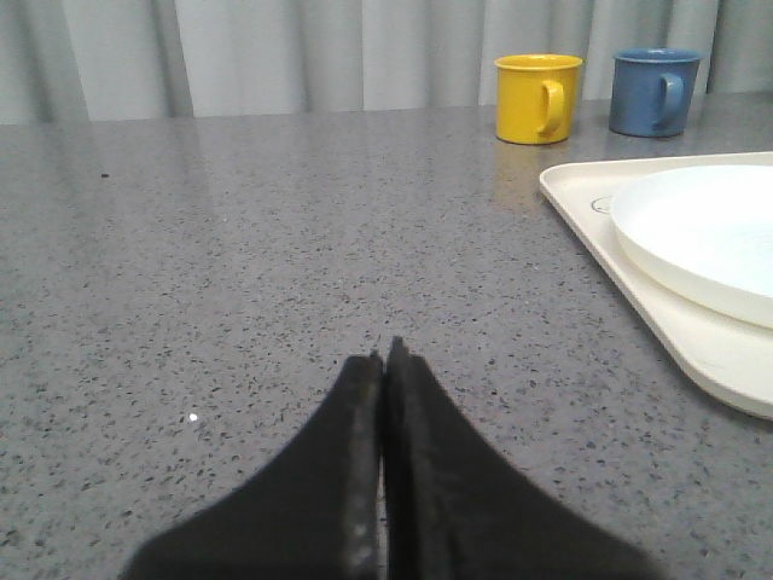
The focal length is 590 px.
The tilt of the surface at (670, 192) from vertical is 44°.
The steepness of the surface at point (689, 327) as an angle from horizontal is 2°.
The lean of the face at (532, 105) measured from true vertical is 4°.
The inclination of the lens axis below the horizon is 29°.
